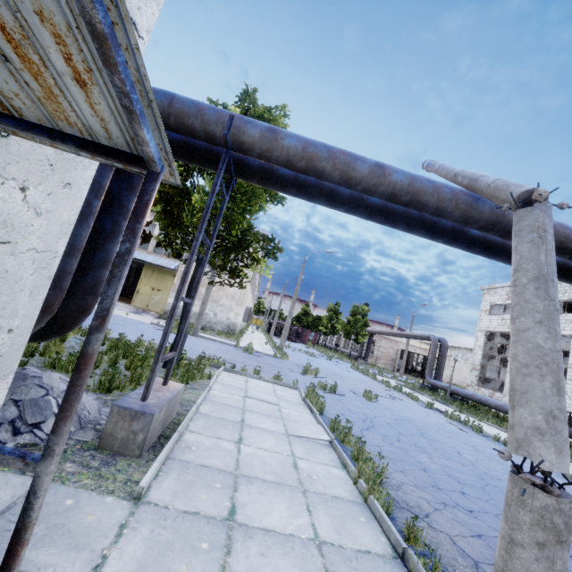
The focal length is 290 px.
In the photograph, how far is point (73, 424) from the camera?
4082 millimetres

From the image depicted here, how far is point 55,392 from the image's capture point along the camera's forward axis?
13.7 ft

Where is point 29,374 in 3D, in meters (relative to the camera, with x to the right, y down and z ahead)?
(-3.77, 1.31, 4.21)

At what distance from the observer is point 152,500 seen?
123 inches

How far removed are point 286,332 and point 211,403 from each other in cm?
1853

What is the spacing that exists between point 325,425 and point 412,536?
138 inches

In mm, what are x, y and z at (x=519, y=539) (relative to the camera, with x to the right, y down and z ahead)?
(2084, 2260, 2551)

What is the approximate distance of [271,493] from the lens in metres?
3.86

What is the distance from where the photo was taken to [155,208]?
9453mm

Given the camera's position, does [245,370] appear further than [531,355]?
Yes

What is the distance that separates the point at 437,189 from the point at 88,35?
499cm

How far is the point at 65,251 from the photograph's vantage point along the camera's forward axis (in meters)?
4.17

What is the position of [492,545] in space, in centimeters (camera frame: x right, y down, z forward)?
(298, 373, 411)

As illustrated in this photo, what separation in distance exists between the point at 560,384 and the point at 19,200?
5.55 metres

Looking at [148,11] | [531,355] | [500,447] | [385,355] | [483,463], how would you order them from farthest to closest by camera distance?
1. [385,355]
2. [500,447]
3. [483,463]
4. [148,11]
5. [531,355]

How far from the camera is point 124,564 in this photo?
7.64ft

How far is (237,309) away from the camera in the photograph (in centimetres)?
2575

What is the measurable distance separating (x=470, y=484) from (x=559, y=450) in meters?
4.80

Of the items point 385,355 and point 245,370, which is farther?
point 385,355

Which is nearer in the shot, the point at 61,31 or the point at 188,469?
the point at 61,31

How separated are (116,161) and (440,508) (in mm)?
6521

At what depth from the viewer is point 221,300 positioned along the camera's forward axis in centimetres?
2569

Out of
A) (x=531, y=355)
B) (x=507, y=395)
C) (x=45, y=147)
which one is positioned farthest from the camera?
(x=507, y=395)
